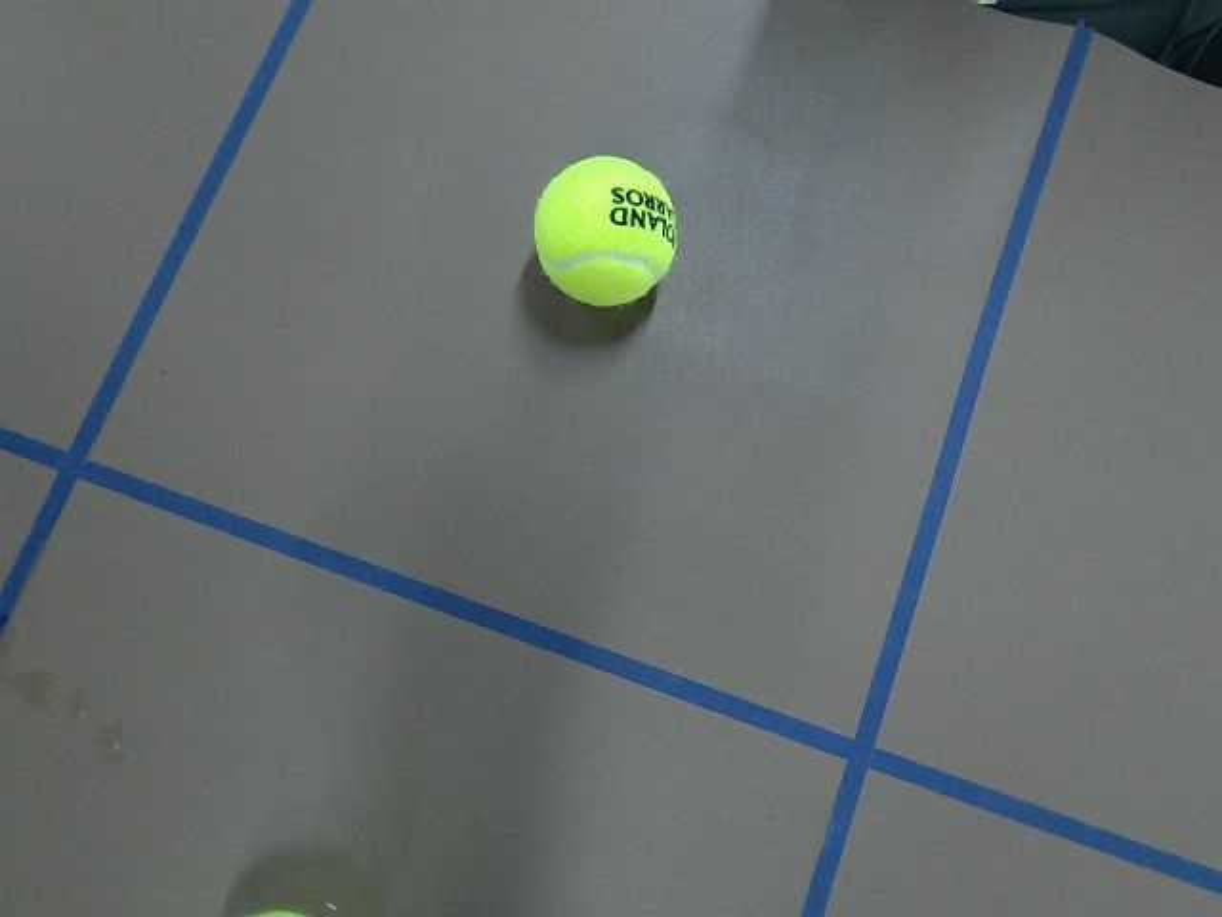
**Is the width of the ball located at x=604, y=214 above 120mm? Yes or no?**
No

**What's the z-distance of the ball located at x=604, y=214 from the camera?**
389mm

